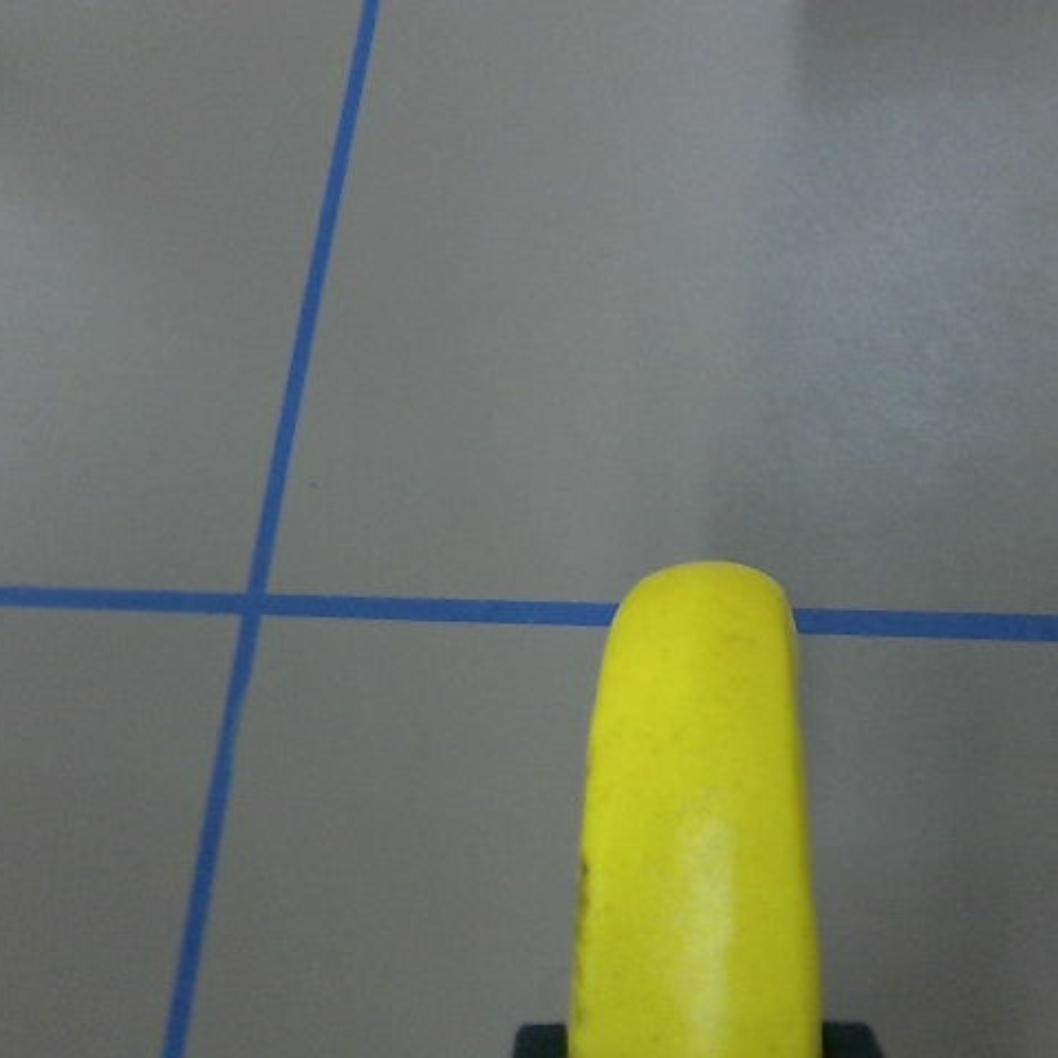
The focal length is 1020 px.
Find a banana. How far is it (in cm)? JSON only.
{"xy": [695, 924], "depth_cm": 14.3}
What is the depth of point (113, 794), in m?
0.45
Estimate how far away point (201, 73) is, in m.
0.58
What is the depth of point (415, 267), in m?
0.50
